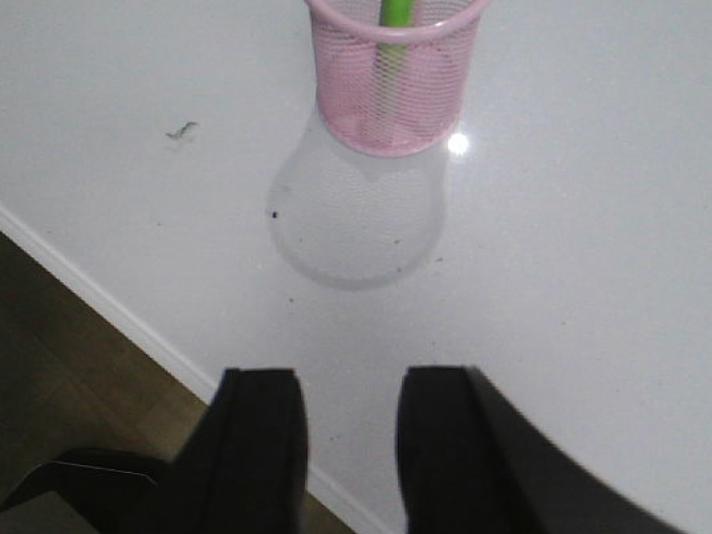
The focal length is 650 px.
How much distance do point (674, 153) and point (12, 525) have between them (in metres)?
0.789

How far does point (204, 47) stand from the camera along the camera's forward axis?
1.267 ft

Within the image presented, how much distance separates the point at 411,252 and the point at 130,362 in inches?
36.78

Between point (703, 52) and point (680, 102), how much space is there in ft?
0.130

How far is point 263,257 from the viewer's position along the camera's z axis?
13.18 inches

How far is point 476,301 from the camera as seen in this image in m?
0.325

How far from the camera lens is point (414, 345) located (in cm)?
31.7

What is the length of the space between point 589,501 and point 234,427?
48 mm

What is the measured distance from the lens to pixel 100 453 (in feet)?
3.520

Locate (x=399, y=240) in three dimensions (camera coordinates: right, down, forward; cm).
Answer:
(2.3, -1.4, 33.7)

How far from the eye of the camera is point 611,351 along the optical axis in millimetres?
315

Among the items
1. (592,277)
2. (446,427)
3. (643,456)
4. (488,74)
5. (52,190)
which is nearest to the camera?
(446,427)

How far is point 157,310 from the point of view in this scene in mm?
325

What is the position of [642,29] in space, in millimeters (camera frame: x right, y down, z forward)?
(168, -139, 386)

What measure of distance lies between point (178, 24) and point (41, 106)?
94 mm

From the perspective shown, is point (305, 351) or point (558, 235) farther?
point (558, 235)

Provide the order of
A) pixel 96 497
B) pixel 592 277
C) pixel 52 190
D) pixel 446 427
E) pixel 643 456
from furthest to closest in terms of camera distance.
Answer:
pixel 96 497, pixel 52 190, pixel 592 277, pixel 643 456, pixel 446 427

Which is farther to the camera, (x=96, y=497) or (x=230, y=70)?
(x=96, y=497)

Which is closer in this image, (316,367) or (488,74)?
(316,367)

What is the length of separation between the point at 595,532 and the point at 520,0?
0.382 meters

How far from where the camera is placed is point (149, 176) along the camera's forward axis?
35.3 cm

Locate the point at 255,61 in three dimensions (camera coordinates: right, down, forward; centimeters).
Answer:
(-6.0, -12.2, 38.1)

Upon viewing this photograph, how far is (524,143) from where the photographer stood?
1.174ft
